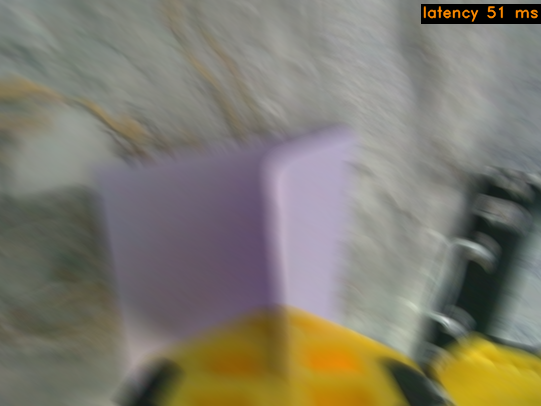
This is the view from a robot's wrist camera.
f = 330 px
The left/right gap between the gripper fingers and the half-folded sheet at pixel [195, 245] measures 2.2 cm to the left.
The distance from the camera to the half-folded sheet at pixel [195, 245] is 8.7 cm.
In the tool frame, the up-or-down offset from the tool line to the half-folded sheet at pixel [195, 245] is 2.4 cm up.
